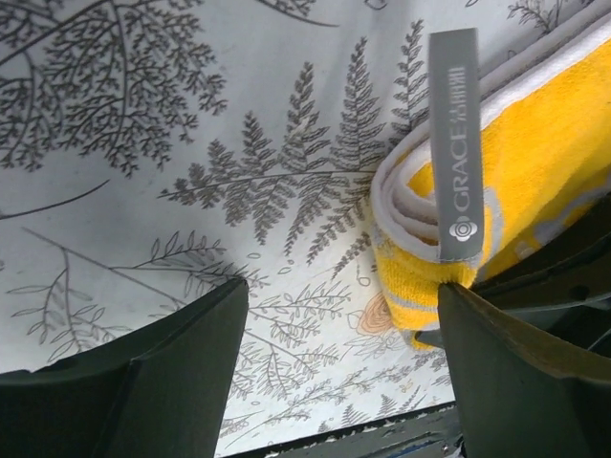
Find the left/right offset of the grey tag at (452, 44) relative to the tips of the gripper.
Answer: 2.9 cm to the right
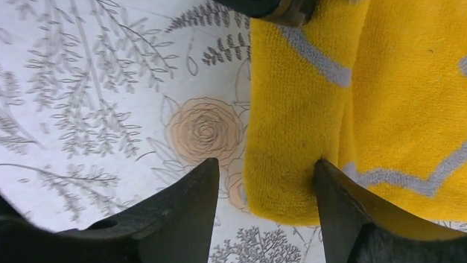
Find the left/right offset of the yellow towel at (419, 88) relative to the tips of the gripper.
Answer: 7.2 cm to the right
